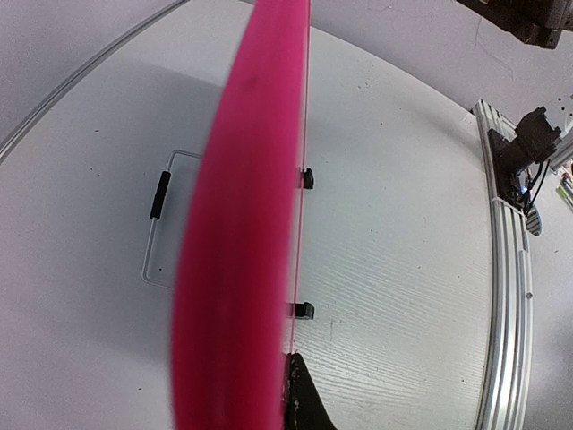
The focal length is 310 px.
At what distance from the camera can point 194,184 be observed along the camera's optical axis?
0.337 metres

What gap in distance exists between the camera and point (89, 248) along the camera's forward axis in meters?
0.275

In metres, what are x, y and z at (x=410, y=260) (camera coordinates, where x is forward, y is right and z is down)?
(0.359, 0.167, 0.064)

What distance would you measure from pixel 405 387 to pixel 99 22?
68.6 cm

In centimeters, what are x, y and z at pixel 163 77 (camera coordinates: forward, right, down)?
(40.9, -17.5, -19.9)

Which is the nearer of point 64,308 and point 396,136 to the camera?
point 64,308

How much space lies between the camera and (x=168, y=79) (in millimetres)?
410

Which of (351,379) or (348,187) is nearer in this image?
(351,379)

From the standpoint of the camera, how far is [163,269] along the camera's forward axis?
287mm

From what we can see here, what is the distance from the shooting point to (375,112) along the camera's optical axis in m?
0.482

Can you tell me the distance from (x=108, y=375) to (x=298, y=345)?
0.188m

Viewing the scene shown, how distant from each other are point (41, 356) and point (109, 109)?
0.318m

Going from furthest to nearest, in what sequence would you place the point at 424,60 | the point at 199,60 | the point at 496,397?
1. the point at 424,60
2. the point at 199,60
3. the point at 496,397

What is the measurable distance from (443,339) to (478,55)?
1.914 ft

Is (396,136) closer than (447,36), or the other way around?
(396,136)

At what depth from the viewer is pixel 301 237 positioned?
1.112 feet

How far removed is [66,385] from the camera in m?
0.206

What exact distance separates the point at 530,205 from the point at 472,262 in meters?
0.260

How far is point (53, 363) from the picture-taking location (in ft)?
0.695

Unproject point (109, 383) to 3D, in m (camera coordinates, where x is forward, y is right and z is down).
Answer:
(0.221, -0.157, 0.162)

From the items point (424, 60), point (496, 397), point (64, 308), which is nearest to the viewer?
point (64, 308)

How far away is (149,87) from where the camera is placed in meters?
0.394

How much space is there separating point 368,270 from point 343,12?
1.767ft
